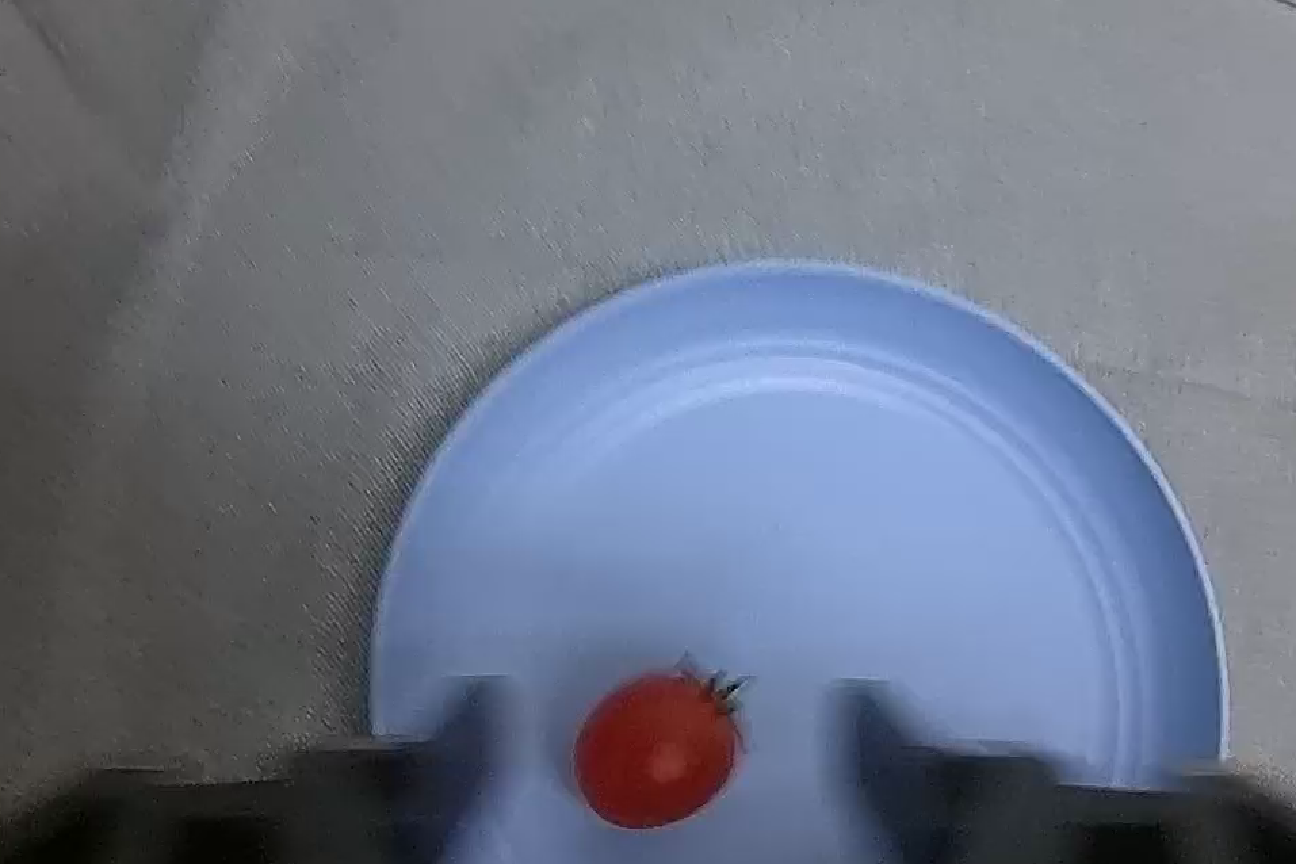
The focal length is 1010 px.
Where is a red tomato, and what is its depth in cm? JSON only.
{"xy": [656, 746], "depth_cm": 19.3}
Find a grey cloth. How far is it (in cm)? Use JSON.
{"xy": [114, 123], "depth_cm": 21.1}
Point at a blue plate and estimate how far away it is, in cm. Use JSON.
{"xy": [791, 477], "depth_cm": 23.7}
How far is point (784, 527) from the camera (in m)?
0.233
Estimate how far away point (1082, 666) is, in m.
0.228
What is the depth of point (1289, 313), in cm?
29.1
